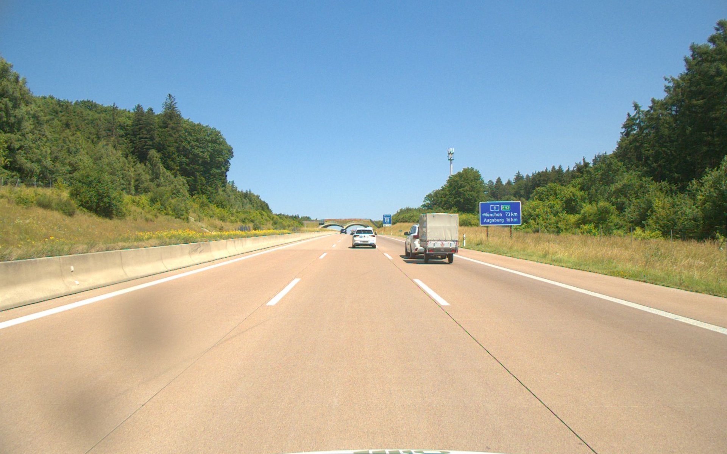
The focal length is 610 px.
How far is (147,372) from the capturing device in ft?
21.5

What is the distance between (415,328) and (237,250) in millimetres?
25231

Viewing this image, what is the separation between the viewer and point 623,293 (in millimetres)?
14736

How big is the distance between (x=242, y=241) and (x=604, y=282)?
22.8 metres

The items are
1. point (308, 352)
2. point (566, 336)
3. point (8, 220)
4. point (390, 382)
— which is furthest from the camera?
point (8, 220)

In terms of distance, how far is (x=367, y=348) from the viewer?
7790 millimetres

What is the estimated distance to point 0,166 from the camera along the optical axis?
69.4 m

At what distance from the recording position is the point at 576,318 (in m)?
10.5

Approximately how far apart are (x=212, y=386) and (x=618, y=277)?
16852 mm

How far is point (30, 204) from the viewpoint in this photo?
67.6 metres

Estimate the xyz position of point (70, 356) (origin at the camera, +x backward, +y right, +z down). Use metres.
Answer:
(-7.20, -3.52, 1.50)

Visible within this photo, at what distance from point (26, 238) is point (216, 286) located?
46965 millimetres

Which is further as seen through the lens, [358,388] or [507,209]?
[507,209]

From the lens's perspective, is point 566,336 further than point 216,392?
Yes

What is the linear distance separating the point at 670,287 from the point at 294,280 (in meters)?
10.2

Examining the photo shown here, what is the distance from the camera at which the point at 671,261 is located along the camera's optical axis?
1016 inches

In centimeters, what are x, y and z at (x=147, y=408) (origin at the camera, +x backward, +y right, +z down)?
(-516, -187, 149)

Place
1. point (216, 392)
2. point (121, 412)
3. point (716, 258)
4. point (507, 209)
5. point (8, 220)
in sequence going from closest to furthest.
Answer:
1. point (121, 412)
2. point (216, 392)
3. point (716, 258)
4. point (507, 209)
5. point (8, 220)

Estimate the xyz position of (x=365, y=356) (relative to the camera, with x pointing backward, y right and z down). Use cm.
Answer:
(-729, -4, 152)

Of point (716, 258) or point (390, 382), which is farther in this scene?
point (716, 258)

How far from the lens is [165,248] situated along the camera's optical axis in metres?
20.9

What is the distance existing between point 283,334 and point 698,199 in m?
52.1

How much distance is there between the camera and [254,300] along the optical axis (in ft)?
41.9
